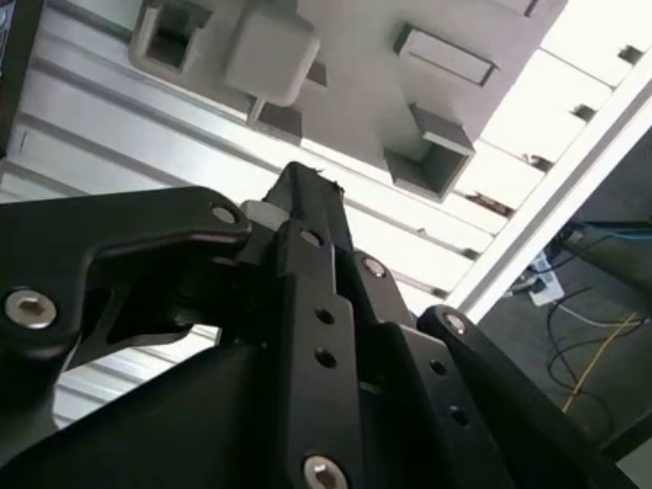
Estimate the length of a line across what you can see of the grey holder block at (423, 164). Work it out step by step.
Actual size ≈ 4.9 cm
Edges: (409, 191), (448, 120)
Size in pixels = sqrt((448 - 409)^2 + (191 - 120)^2) = 81 px
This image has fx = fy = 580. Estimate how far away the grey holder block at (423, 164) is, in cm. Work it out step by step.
Depth = focal length * actual size / size in pixels = 580 * 4.9 / 81 = 35.1 cm
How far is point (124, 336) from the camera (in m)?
0.108
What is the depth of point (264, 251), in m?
0.123
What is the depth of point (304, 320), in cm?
9.2
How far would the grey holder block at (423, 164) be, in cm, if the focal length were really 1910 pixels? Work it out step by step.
Depth = focal length * actual size / size in pixels = 1910 * 4.9 / 81 = 115.5 cm
